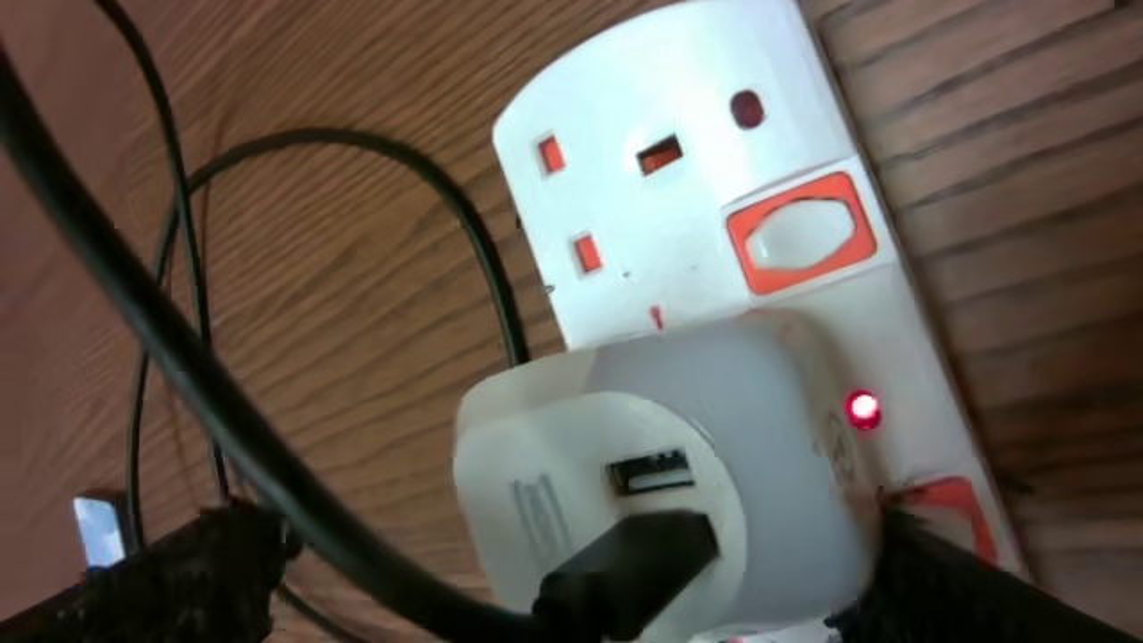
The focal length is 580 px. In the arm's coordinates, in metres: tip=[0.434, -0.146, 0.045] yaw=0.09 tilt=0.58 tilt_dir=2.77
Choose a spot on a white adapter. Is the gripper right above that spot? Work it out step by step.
White adapter: pixel (661, 445)
Where the gripper would land: (565, 531)
Offset right in the picture ~ 0.017 m
Offset up in the picture ~ 0.021 m
Picture right, in the arm's axes = (cos(yaw), sin(yaw)) = (cos(0.09), sin(0.09)) = (0.996, 0.090)
Picture up, in the arm's axes = (-sin(yaw), cos(yaw)) = (-0.090, 0.996)
Move = offset right * picture right + offset up * picture up = 0.017 * (0.996, 0.090) + 0.021 * (-0.090, 0.996) = (0.015, 0.022) m
Goal = tip + move = (0.434, -0.146) + (0.015, 0.022) = (0.449, -0.124) m
Distance to move = sqrt(0.015**2 + 0.022**2) = 0.027 m
Lined up (within 0.02 m)? 0.027 >= 0.02, so no
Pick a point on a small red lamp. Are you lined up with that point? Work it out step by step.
Small red lamp: pixel (865, 409)
Where the gripper would land: (565, 531)
Offset right in the picture ~ 0.040 m
Offset up in the picture ~ 0.019 m
Picture right, in the arm's axes = (cos(yaw), sin(yaw)) = (cos(0.09), sin(0.09)) = (0.996, 0.090)
Picture up, in the arm's axes = (-sin(yaw), cos(yaw)) = (-0.090, 0.996)
Move = offset right * picture right + offset up * picture up = 0.040 * (0.996, 0.090) + 0.019 * (-0.090, 0.996) = (0.038, 0.023) m
Goal = tip + move = (0.434, -0.146) + (0.038, 0.023) = (0.472, -0.123) m
Distance to move = sqrt(0.038**2 + 0.023**2) = 0.044 m
Lined up (within 0.02 m)? 0.044 >= 0.02, so no
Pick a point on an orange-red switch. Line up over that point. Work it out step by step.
Orange-red switch: pixel (799, 227)
Where the gripper would land: (565, 531)
Offset right in the picture ~ 0.027 m
Offset up in the picture ~ 0.050 m
Picture right, in the arm's axes = (cos(yaw), sin(yaw)) = (cos(0.09), sin(0.09)) = (0.996, 0.090)
Picture up, in the arm's axes = (-sin(yaw), cos(yaw)) = (-0.090, 0.996)
Move = offset right * picture right + offset up * picture up = 0.027 * (0.996, 0.090) + 0.050 * (-0.090, 0.996) = (0.022, 0.052) m
Goal = tip + move = (0.434, -0.146) + (0.022, 0.052) = (0.456, -0.094) m
Distance to move = sqrt(0.022**2 + 0.052**2) = 0.056 m
Already lined up (within 0.02 m)? 0.056 >= 0.02, so no
